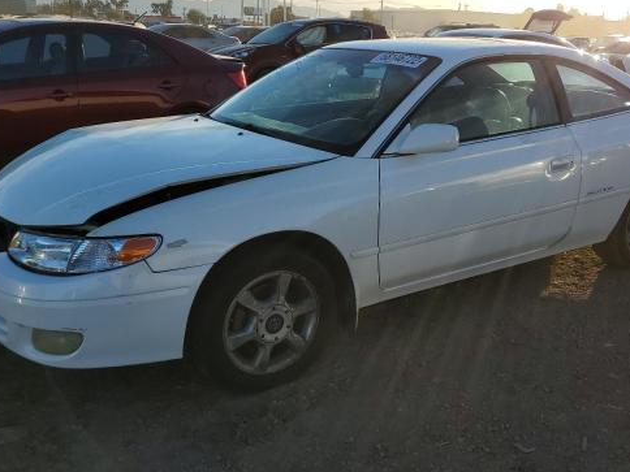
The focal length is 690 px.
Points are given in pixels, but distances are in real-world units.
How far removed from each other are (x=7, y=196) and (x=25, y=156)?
2.06 ft

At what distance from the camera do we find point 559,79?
3.88m

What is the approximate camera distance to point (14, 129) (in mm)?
5818

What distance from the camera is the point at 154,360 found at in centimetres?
277

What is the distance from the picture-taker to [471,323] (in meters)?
3.74

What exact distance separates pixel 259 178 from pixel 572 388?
5.62ft

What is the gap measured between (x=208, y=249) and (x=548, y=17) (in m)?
15.3

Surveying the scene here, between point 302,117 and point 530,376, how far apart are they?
1719 millimetres

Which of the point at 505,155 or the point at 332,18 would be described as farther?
the point at 332,18

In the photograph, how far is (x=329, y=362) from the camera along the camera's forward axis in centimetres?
334

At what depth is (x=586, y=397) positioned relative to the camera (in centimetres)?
307

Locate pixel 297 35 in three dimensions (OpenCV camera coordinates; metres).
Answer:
(-0.33, -3.73, 12.77)

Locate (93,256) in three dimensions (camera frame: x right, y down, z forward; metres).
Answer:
(-0.83, 0.08, 2.63)

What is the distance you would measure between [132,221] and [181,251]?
22 cm

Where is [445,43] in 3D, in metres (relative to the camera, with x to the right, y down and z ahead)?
(0.73, -1.08, 3.82)

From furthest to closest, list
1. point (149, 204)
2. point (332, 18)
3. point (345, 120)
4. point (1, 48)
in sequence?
1. point (332, 18)
2. point (1, 48)
3. point (345, 120)
4. point (149, 204)

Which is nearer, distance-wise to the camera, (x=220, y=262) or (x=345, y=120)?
(x=220, y=262)

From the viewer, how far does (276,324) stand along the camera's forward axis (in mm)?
2995

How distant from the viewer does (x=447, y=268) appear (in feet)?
11.4

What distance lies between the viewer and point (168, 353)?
278 centimetres

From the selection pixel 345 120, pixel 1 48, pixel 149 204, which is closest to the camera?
pixel 149 204

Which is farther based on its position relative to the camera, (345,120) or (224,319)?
(345,120)

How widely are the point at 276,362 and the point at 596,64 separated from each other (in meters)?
2.70
